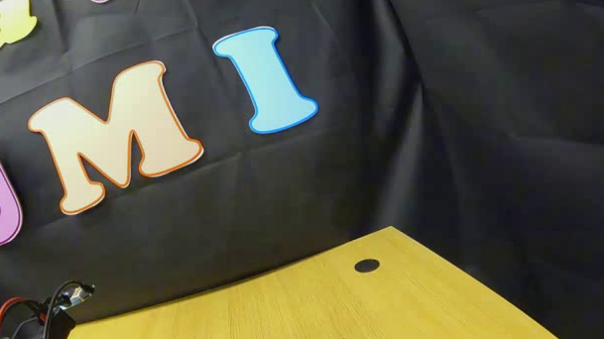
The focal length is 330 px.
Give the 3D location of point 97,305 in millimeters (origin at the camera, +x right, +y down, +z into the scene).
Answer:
(-527, 392, 634)

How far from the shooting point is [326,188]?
0.762 metres

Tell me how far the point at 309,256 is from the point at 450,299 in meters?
0.395

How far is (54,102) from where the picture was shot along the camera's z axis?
0.582 m

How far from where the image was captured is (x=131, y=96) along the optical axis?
639mm

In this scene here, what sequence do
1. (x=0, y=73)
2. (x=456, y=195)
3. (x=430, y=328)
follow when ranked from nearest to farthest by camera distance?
(x=430, y=328) < (x=0, y=73) < (x=456, y=195)

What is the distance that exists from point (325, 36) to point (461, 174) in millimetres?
546

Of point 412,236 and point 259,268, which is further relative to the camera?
point 412,236

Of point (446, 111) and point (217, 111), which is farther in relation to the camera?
point (446, 111)

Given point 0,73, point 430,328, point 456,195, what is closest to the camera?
point 430,328

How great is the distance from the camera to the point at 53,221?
1.928 feet

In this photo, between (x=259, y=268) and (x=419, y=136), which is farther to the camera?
(x=419, y=136)

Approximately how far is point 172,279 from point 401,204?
2.070 feet

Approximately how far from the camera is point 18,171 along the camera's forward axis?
21.82 inches

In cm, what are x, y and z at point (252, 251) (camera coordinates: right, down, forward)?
(-11.5, 22.0, 72.8)

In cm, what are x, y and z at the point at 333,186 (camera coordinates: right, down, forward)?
(7.7, 4.5, 76.8)

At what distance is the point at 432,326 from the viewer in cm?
41.8

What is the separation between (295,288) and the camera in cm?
64.1

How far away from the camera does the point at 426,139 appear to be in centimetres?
84.0

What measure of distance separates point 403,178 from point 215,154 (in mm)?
482

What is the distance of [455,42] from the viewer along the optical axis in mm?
731

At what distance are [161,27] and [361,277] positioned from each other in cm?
79.1

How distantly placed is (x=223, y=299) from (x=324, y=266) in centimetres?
25.4
